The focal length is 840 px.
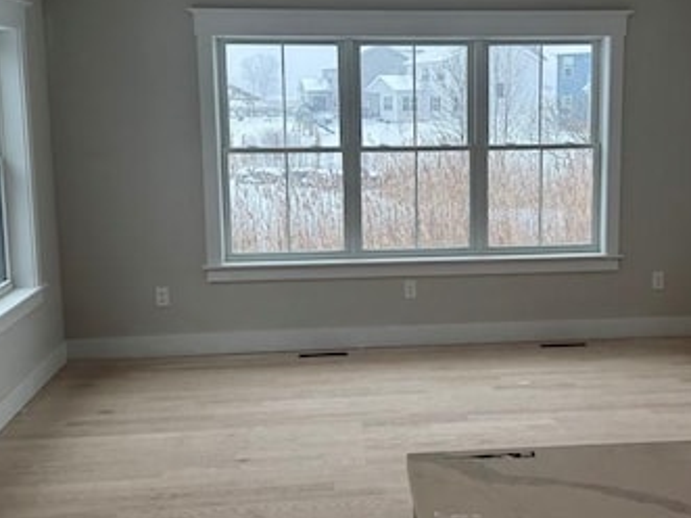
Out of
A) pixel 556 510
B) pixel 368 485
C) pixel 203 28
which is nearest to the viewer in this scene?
pixel 556 510

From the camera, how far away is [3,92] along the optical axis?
4521mm

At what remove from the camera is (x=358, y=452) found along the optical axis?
3774 millimetres

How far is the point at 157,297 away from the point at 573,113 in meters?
2.81

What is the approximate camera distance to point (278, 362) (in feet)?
16.8

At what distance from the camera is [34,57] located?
4.75 metres

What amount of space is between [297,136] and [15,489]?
2.51m

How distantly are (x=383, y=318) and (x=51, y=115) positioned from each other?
7.52ft

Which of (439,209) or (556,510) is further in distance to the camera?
(439,209)

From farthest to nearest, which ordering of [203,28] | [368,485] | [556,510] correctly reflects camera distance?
1. [203,28]
2. [368,485]
3. [556,510]

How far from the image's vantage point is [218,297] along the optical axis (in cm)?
527

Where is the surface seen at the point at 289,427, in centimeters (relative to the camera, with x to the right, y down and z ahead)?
(-26, 80, 410)

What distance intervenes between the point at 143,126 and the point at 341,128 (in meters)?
1.16

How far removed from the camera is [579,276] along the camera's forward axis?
17.4ft

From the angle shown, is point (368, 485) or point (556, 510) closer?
point (556, 510)

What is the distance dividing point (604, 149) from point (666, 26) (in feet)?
2.79

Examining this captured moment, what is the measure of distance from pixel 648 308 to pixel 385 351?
5.74 ft

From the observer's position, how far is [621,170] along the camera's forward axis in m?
5.14

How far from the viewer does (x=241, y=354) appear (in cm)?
530

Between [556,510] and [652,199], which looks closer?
[556,510]

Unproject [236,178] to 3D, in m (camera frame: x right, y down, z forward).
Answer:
(-0.65, -0.50, 5.22)

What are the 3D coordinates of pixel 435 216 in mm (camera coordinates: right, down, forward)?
(575, -274, 5282)

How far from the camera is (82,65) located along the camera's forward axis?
498 centimetres
